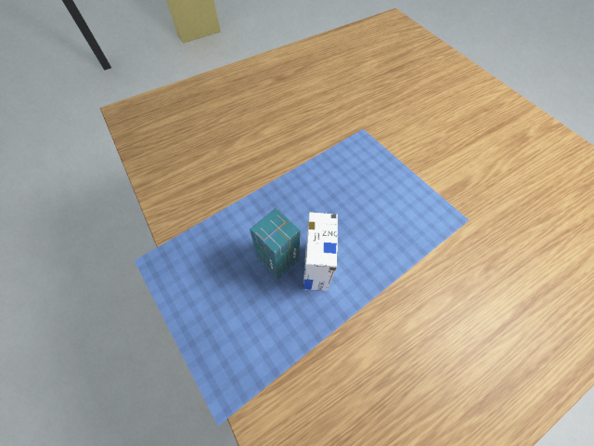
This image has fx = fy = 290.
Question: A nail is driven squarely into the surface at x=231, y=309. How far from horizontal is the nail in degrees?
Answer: 90 degrees

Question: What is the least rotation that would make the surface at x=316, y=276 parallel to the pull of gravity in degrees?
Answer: 0 degrees

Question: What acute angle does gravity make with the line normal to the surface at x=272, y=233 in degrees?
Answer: 0 degrees

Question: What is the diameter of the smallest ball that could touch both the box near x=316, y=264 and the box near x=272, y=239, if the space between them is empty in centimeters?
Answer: 1.0 cm

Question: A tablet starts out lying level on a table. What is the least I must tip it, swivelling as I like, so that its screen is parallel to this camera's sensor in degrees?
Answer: 29 degrees

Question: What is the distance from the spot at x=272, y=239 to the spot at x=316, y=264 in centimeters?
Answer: 6.7 cm

